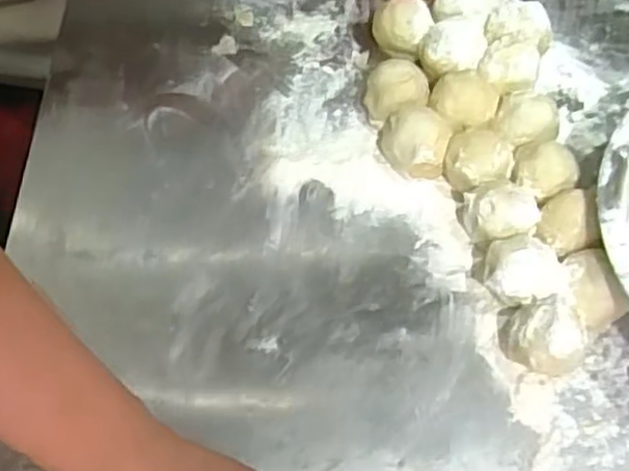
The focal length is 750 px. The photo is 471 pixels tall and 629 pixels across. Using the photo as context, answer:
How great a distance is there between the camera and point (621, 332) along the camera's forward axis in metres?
0.552

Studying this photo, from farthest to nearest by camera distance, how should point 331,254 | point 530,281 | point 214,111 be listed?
point 214,111, point 331,254, point 530,281

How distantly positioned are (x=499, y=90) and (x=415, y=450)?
28.9cm

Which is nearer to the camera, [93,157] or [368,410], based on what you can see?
[368,410]

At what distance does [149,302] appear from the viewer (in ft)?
1.825

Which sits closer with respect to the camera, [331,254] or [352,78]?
[331,254]

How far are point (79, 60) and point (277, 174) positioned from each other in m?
0.218

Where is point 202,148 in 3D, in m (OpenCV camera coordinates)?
(-0.094, -0.073, 0.621)

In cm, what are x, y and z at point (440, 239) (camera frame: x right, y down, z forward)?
(9.8, 0.2, 58.3)

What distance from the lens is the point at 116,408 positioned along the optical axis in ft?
1.254

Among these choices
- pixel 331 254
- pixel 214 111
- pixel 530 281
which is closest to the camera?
pixel 530 281

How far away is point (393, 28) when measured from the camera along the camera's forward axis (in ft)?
2.062

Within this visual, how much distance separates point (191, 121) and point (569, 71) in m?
0.338

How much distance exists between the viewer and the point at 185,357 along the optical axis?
0.537m

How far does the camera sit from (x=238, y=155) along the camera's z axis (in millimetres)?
617

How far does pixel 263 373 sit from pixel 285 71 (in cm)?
27.3

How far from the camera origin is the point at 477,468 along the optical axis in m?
0.509

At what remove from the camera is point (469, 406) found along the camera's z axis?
528 mm

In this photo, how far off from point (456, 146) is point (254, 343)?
0.216 metres

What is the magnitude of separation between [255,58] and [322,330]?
10.32 inches

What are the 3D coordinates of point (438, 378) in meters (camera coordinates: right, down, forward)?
(0.088, 0.100, 0.536)

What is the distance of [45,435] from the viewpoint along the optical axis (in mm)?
366

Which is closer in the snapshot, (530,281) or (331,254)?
(530,281)
